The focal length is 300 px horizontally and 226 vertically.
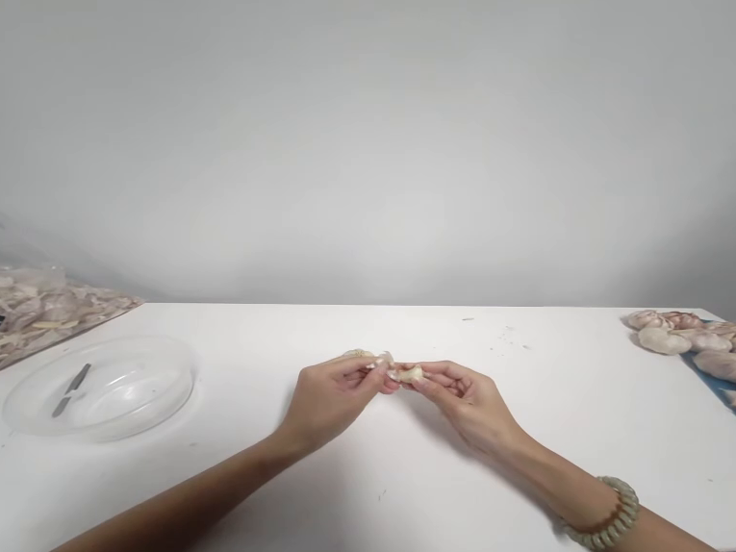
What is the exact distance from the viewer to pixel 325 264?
25.01 inches

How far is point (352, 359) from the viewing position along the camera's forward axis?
0.275 m

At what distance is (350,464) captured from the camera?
25.6 cm

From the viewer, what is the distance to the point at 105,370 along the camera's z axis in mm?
372

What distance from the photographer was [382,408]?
0.320 meters

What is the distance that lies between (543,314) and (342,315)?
349 mm

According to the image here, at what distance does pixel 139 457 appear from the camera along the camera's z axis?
265 mm

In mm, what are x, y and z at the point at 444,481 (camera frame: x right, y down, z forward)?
(67, 238, 241)

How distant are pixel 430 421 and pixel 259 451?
17.2 centimetres

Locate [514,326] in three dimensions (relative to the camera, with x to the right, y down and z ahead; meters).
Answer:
(0.242, 0.111, 0.480)

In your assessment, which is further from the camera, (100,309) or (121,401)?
(100,309)

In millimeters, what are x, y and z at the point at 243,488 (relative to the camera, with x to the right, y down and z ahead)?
(-93, 212, 213)

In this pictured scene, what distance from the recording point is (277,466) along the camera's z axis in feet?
0.729

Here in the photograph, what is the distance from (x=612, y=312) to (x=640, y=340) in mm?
94

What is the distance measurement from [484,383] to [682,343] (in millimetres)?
371

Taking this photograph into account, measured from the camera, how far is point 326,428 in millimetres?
232

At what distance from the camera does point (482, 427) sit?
22.7 cm

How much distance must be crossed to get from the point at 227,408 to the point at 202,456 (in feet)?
0.192

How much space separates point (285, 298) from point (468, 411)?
1.418 feet
